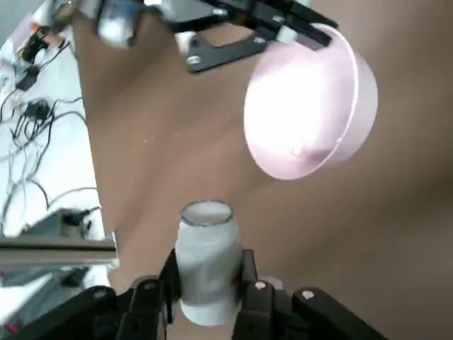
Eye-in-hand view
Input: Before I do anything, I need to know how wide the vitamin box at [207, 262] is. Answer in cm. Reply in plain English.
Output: The span of the vitamin box at [207, 262] from edge to edge is 3.0 cm.
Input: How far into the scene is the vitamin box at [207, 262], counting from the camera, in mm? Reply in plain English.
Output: Looking through the camera, the vitamin box at [207, 262] is about 124 mm away.
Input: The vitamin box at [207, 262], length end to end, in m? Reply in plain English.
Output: The estimated length of the vitamin box at [207, 262] is 0.062 m.
